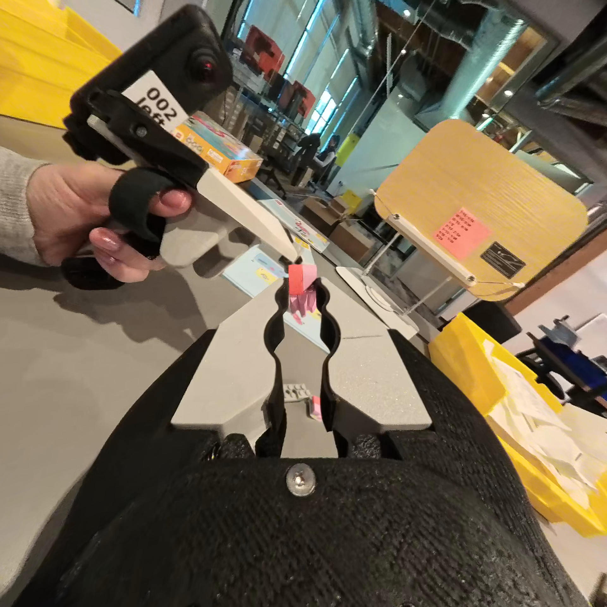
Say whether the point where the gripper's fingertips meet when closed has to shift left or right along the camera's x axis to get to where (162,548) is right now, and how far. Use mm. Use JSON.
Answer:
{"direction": "left", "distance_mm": 23}

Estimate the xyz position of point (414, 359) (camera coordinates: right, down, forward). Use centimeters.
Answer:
(3.6, 1.8, 8.3)

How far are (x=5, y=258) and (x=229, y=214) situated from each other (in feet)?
0.587

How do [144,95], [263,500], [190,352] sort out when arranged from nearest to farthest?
1. [263,500]
2. [190,352]
3. [144,95]

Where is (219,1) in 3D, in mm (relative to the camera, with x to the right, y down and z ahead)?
(-851, -3076, 2590)

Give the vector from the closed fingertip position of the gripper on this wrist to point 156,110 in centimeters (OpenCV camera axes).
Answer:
(-10.5, -12.5, 3.0)

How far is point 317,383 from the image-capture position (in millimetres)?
279

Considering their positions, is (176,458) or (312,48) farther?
(312,48)

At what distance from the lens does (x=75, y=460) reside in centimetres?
13.1

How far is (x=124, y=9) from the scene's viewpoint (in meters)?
2.306

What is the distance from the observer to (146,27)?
2.509 meters

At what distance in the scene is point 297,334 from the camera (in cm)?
32.2

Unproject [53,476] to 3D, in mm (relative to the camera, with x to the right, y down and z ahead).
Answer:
(-121, 83, 123)

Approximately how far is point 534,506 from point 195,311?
510 mm

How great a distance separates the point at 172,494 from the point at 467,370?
0.459 m

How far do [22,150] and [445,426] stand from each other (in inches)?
17.15

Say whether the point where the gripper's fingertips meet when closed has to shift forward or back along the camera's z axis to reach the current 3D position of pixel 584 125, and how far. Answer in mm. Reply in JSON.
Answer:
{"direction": "forward", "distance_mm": 2707}

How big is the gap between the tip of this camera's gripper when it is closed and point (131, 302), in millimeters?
158

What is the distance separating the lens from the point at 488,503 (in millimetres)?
50

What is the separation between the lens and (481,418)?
0.216ft

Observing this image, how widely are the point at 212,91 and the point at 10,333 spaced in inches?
8.31

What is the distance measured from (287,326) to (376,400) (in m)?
0.254

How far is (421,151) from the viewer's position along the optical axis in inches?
20.85

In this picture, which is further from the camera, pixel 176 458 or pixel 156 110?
pixel 156 110

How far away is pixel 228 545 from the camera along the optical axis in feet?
0.138

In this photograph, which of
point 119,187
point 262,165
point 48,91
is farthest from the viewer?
point 262,165

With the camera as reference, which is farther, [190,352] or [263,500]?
[190,352]
